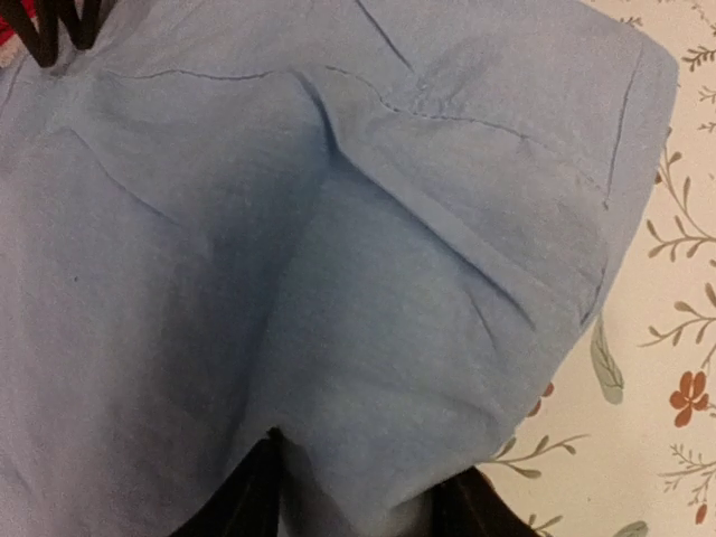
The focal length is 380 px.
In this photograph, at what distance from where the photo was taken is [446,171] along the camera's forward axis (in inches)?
4.23

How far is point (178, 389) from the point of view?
0.116 metres

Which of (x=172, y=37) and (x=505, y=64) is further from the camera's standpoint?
(x=172, y=37)

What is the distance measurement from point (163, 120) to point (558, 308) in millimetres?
158

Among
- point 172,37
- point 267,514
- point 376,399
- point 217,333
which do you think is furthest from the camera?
point 172,37

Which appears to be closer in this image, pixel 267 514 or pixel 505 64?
pixel 267 514

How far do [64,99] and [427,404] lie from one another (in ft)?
0.771

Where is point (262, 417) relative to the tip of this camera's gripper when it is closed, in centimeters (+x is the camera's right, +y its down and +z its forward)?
(-2.8, -0.6, 1.0)

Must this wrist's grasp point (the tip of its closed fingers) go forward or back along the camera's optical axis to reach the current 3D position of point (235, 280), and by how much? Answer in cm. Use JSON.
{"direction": "forward", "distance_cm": 2.5}

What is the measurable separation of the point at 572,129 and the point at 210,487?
0.168 m

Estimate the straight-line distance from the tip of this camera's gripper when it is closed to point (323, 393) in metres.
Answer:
0.020

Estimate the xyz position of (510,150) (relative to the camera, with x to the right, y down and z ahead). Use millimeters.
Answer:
(48, -35, 107)

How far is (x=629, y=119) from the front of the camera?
10.5 cm

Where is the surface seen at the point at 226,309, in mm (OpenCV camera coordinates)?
(-41, 15, 117)

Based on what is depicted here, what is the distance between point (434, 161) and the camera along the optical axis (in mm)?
109

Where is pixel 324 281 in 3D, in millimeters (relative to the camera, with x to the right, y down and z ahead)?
(-9, 5, 110)

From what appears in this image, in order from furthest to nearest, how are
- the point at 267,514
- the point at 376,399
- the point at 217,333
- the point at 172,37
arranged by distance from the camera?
1. the point at 172,37
2. the point at 217,333
3. the point at 376,399
4. the point at 267,514

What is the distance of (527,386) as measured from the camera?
9.9 centimetres

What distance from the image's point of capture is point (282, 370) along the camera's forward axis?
106 millimetres

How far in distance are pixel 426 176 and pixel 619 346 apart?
8.2cm

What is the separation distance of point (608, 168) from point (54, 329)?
0.216m

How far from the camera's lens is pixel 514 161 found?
0.106m

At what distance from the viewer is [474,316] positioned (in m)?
0.100

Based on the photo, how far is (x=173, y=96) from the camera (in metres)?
0.137

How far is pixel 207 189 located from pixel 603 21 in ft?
0.568

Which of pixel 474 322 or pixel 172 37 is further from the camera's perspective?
pixel 172 37

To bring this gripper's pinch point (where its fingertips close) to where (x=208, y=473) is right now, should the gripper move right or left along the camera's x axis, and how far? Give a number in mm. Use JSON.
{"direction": "left", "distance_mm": 49}
